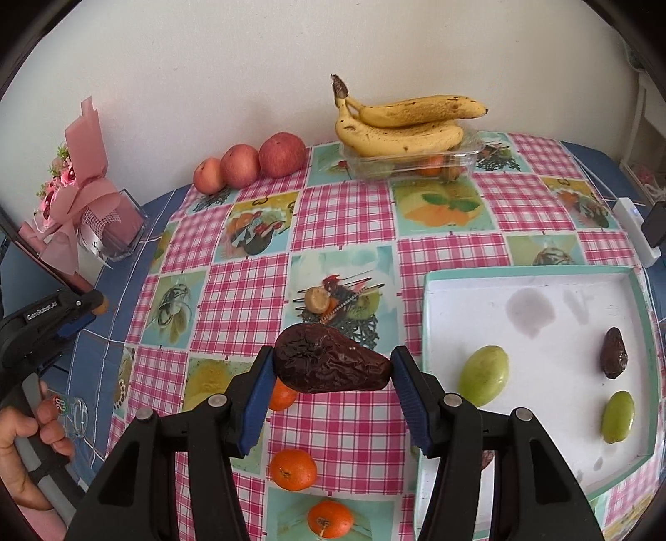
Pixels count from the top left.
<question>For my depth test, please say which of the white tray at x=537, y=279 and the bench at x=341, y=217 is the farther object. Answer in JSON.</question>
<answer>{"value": "bench"}</answer>
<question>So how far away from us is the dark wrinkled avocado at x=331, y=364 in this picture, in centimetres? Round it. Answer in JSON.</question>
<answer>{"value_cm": 11}</answer>
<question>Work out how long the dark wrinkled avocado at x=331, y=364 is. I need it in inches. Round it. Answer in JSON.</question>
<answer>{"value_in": 2}</answer>
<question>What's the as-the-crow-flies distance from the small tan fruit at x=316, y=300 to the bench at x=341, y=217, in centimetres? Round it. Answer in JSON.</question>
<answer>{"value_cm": 12}</answer>
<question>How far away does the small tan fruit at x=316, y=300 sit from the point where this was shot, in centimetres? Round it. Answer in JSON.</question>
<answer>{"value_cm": 24}</answer>
